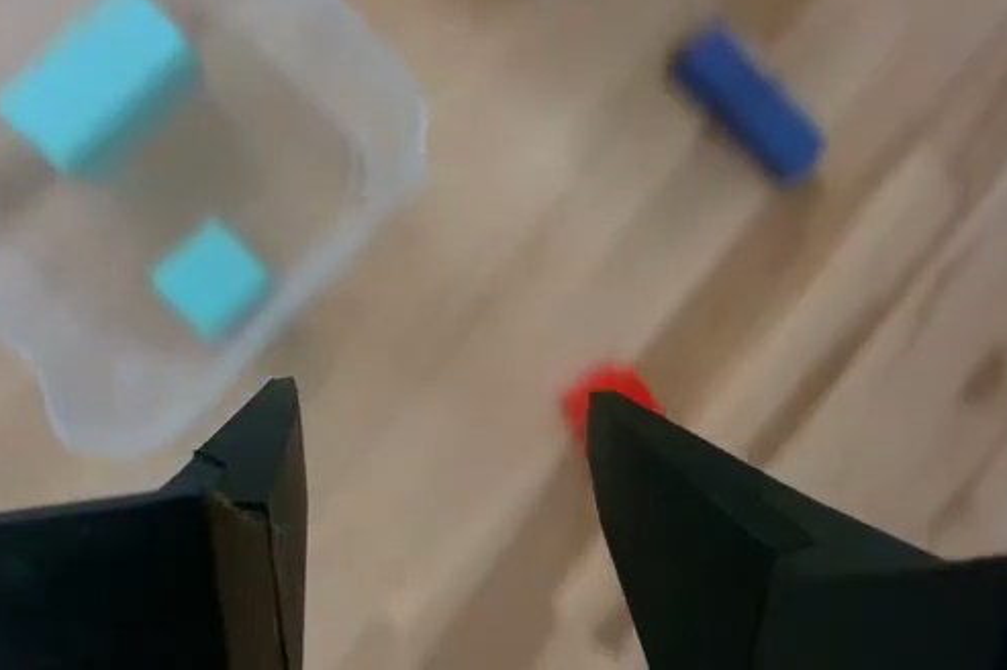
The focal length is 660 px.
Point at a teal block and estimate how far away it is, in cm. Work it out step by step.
Pixel: (94, 94)
Opposite edges: (37, 148), (170, 20)
Size in the image = sqrt((170 - 37)**2 + (148 - 20)**2) = 185 px
Real size ~ 6.0 cm
Depth = focal length * real size / size in the image = 660 * 6.0 / 185 = 21.4 cm
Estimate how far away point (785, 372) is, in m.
0.309
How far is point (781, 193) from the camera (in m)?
0.304
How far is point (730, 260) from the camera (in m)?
0.300
